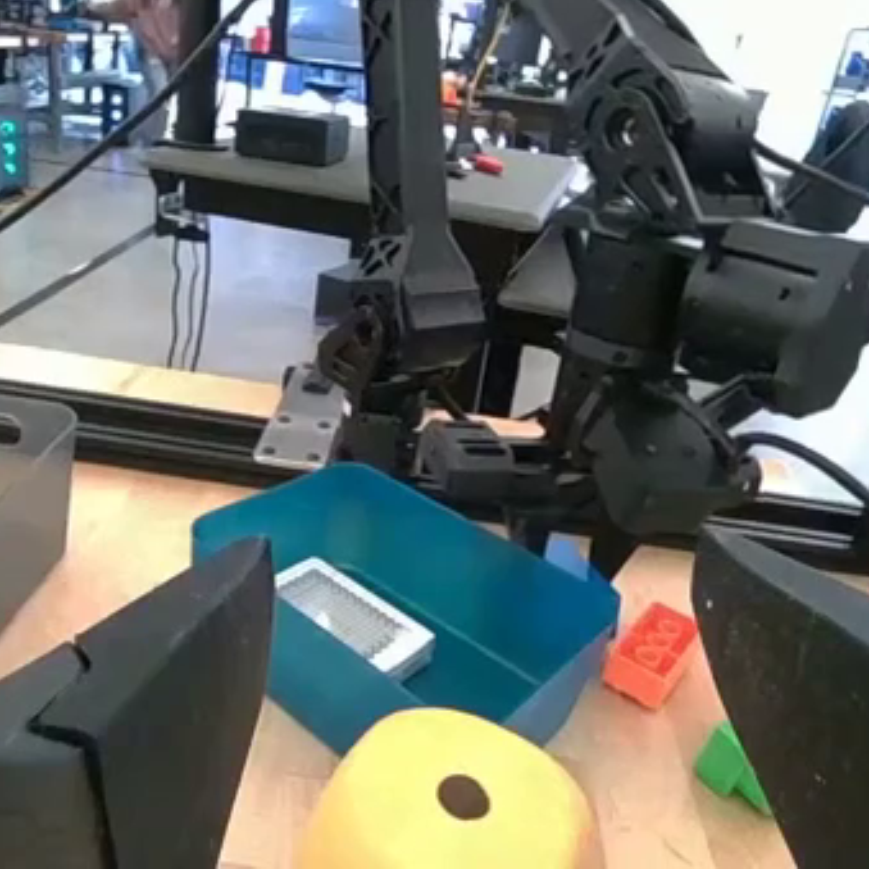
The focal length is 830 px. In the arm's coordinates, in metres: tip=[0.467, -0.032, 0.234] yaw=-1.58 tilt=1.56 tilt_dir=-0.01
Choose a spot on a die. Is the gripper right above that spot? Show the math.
Die: at (434, 793)
Going straight down, the gripper lands: below the picture
Error right in the picture: about 0.019 m
Error up in the picture: about 0.101 m
Picture right, in the arm's axes = (cos(yaw), sin(yaw)) = (cos(-1.58), sin(-1.58)) = (-0.009, -1.000)
Picture up, in the arm's axes = (-sin(yaw), cos(yaw)) = (1.000, -0.009)
Move = error right * picture right + error up * picture up = 0.019 * (-0.009, -1.000) + 0.101 * (1.000, -0.009) = (0.101, -0.020) m
Goal = tip + move = (0.467, -0.032) + (0.101, -0.020) = (0.568, -0.052) m
Length of the move = sqrt(0.101^2 + (-0.020)^2) = 0.103 m
Lined up (within 0.02 m)? 0.103 >= 0.02, so no
